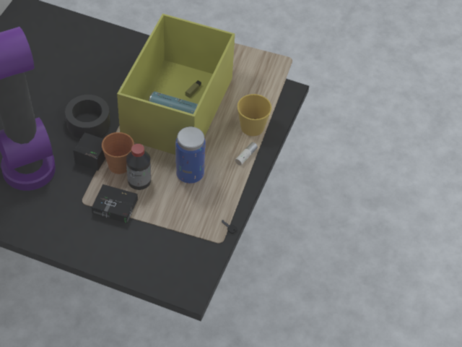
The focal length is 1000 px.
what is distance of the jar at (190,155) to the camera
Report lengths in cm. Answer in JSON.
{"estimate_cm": 238}

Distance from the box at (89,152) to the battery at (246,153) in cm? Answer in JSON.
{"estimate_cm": 39}

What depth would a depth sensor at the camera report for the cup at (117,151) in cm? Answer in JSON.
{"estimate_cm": 250}

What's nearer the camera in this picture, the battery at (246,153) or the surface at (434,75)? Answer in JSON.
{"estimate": "battery at (246,153)"}

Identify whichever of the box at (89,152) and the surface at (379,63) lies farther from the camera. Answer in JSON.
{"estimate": "surface at (379,63)"}

